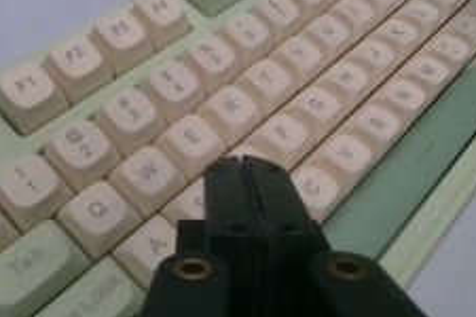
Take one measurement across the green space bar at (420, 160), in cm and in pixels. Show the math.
Physical size ≈ 1.7 cm
Edges: (400, 142), (439, 177)
Apparent size = √((439 − 400)² + (177 − 142)²) = 52 px
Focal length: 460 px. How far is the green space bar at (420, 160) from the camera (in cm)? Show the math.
Distance = focal length × physical size ÷ apparent size = 460 × 1.7 ÷ 52 = 15.0 cm
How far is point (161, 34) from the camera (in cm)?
16.4
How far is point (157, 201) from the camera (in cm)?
13.4
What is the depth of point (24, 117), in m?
0.140
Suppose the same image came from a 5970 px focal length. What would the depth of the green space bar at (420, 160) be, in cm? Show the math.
Distance = focal length × physical size ÷ apparent size = 5970 × 1.7 ÷ 52 = 195.2 cm
